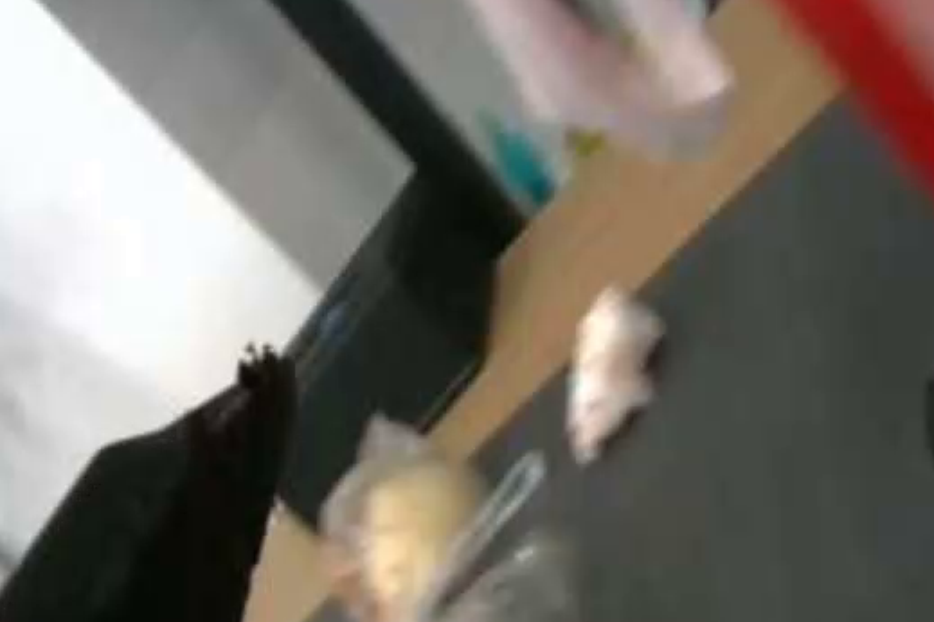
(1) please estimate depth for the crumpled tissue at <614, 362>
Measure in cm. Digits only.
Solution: 43.1
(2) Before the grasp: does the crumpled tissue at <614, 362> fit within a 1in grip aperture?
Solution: Nope.
